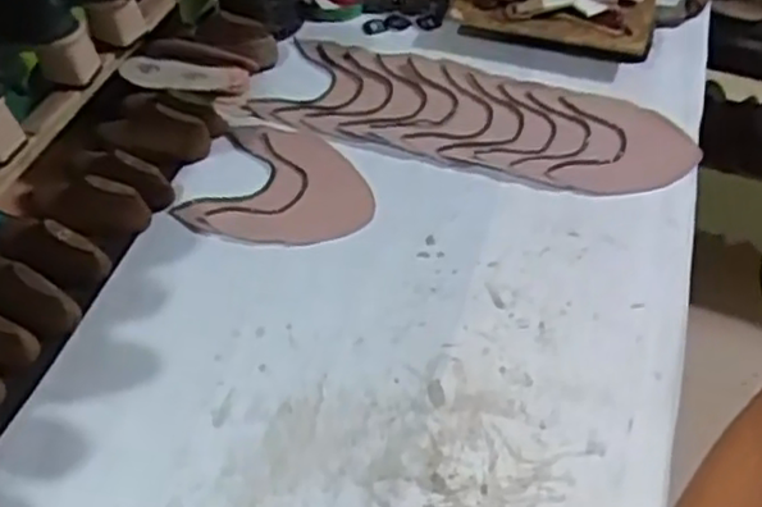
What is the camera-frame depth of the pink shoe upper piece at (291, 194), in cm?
94.1
